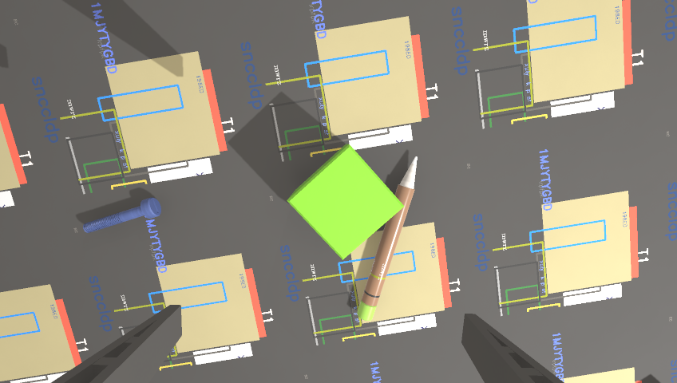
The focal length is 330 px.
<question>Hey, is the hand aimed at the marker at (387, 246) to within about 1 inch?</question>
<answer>no</answer>
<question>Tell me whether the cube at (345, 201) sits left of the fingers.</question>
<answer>no</answer>
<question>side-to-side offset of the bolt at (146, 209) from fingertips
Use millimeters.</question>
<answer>It's 133 millimeters left.</answer>
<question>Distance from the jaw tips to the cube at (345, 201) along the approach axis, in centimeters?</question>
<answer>Something like 10.0 centimeters.</answer>
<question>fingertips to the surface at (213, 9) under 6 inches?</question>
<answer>no</answer>
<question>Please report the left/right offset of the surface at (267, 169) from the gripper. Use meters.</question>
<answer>For the surface at (267, 169): 0.046 meters left.</answer>
